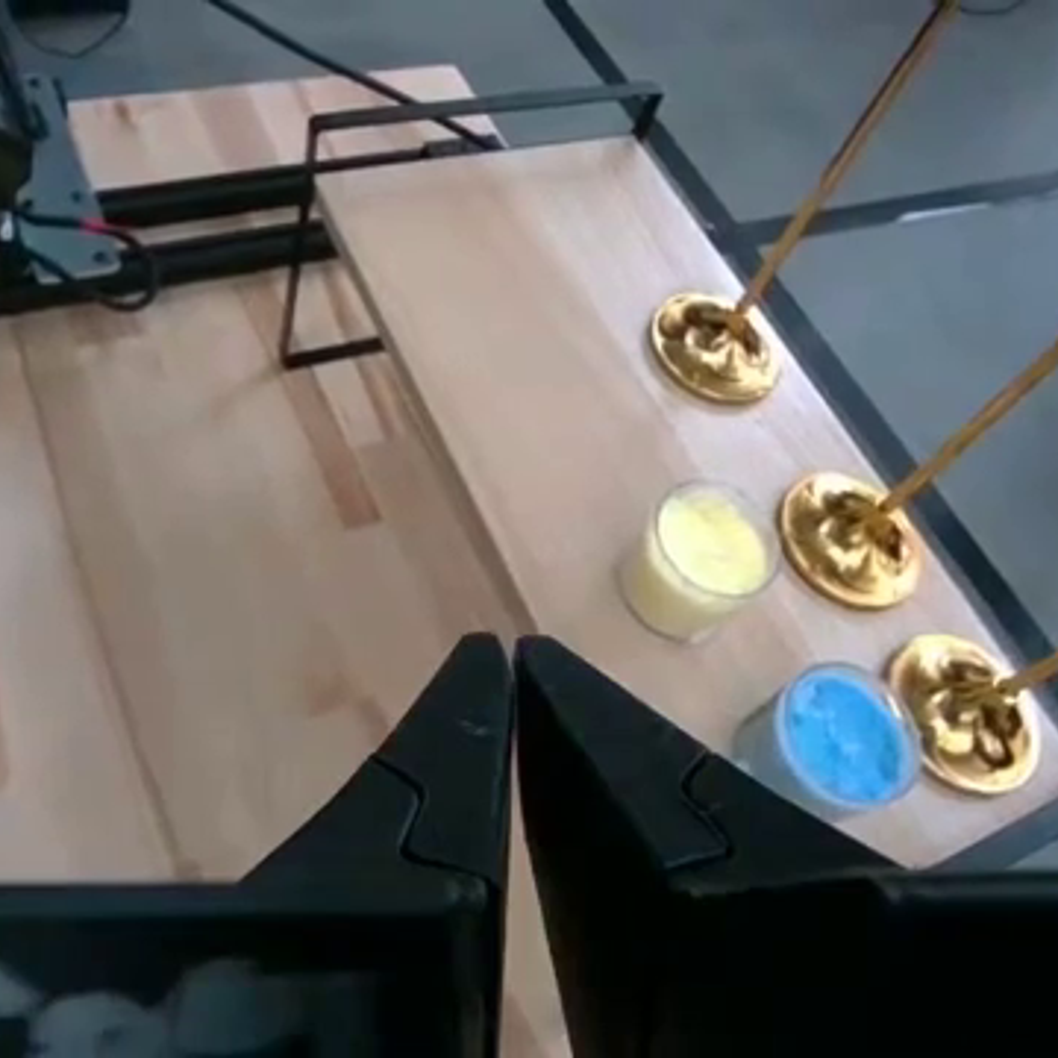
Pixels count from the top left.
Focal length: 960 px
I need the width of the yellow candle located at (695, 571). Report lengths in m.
0.063
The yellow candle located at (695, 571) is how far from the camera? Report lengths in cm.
35.7
